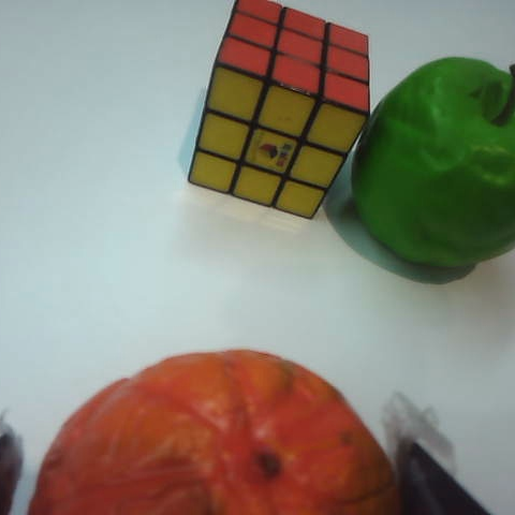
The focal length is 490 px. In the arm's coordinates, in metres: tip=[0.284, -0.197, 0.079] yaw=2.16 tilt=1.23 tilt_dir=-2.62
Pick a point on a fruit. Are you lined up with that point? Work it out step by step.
Fruit: at (221, 435)
Where the gripper would land if it went straight down: (202, 453)
Gap right in the image ≈ 0.001 m
Gap up in the image ≈ 0.000 m
Image right, in the arm's axes = (cos(yaw), sin(yaw)) = (cos(2.16), sin(2.16)) = (-0.556, 0.831)
Image up, in the arm's axes = (-sin(yaw), cos(yaw)) = (-0.831, -0.556)
Move = gap right × image right + gap up × image up = 0.001 × (-0.556, 0.831) + 0.000 × (-0.831, -0.556) = (-0.001, 0.001) m
Goal = tip + move = (0.284, -0.197) + (-0.001, 0.001) = (0.283, -0.196) m
Distance to move = √((-0.001)² + 0.001²) = 0.001 m
Lined up (within 0.02 m)? 0.001 < 0.02, so yes
